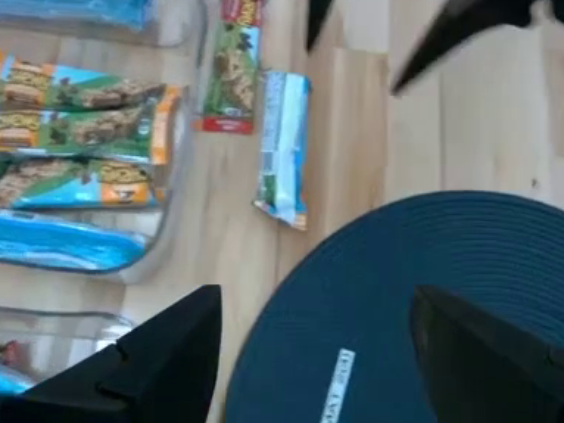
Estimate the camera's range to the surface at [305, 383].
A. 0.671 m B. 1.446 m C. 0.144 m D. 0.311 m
D. 0.311 m
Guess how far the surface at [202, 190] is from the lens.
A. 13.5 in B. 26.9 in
A. 13.5 in
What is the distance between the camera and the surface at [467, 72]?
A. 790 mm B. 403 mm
B. 403 mm
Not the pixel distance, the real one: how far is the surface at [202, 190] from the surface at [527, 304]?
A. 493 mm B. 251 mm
B. 251 mm
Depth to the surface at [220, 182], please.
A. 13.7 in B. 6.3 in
A. 13.7 in
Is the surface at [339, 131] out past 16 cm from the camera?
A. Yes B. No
A. Yes
